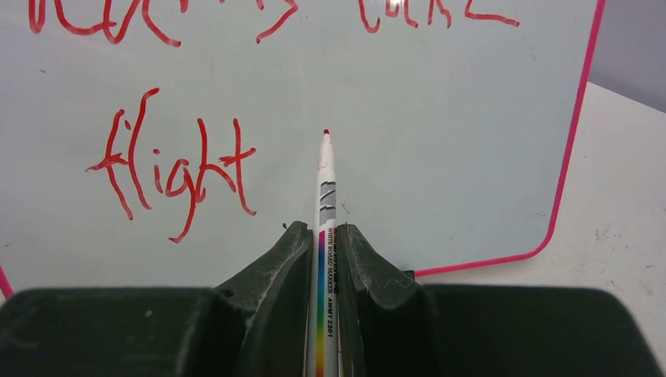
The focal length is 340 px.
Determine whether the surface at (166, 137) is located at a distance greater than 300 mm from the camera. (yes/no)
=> No
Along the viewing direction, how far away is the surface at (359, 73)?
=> Around 21.6 cm
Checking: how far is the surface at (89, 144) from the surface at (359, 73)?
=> Around 17.1 cm
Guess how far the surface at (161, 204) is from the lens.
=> Around 22.5 cm
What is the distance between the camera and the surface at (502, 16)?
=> Around 21.8 cm
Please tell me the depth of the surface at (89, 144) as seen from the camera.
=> Around 20.4 cm
